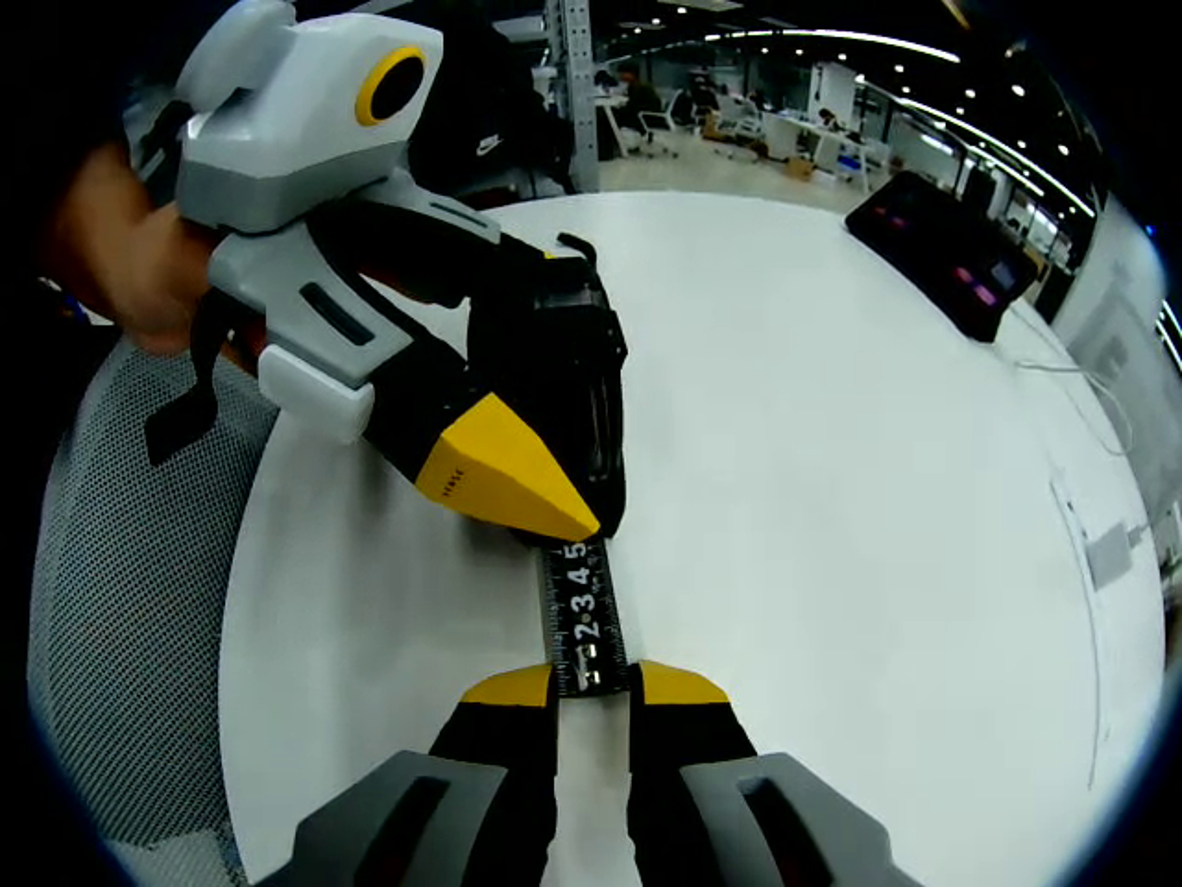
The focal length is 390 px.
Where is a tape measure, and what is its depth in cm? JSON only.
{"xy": [588, 660], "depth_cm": 10.7}
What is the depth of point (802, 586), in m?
0.136
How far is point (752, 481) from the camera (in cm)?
16.3
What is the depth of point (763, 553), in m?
0.145
